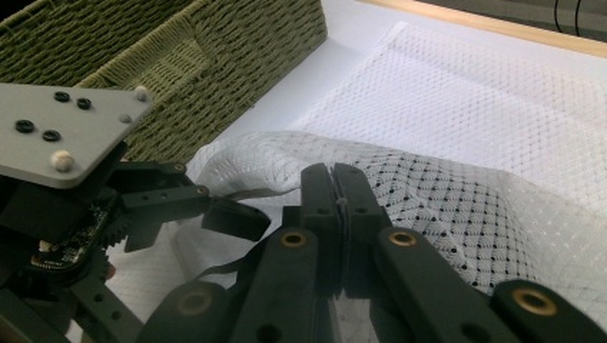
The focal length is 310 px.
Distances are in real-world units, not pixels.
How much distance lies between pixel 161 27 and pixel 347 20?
229mm

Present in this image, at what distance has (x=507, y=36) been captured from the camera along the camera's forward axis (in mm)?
304

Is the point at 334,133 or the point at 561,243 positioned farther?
the point at 334,133

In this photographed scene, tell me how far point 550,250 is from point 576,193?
0.167 feet

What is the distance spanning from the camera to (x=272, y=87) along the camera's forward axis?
35.9 centimetres

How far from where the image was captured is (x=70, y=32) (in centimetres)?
41.1

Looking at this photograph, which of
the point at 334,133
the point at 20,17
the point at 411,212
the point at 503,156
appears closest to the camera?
the point at 411,212

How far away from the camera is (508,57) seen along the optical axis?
288mm

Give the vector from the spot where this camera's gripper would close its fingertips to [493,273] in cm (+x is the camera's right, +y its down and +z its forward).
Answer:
(7.4, 3.6, 2.3)

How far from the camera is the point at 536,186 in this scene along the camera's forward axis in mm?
217

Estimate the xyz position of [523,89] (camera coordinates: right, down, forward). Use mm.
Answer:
(192, -72, 267)

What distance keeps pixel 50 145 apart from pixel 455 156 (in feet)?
0.84

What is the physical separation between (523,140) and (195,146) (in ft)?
0.98

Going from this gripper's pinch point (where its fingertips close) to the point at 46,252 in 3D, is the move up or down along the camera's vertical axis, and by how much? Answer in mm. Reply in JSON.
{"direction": "down", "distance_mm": 22}

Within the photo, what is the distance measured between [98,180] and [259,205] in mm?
95

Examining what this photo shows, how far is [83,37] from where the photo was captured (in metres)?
0.42

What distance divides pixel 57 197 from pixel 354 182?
9.7 cm

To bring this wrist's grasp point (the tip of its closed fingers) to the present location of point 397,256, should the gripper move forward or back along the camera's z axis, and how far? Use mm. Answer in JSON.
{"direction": "back", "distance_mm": 47}

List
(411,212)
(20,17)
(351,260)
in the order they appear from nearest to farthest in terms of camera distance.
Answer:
(351,260)
(411,212)
(20,17)

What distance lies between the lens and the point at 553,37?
0.29 m

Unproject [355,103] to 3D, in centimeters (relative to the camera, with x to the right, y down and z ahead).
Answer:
(5.3, -6.9, 31.0)

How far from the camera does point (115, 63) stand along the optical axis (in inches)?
9.57

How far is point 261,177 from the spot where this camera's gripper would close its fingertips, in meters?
0.07

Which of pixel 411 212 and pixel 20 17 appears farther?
pixel 20 17

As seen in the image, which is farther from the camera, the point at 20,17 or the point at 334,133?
the point at 20,17

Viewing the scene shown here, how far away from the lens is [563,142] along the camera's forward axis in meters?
0.23

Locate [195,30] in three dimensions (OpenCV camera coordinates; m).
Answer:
(-0.094, -0.125, 0.272)
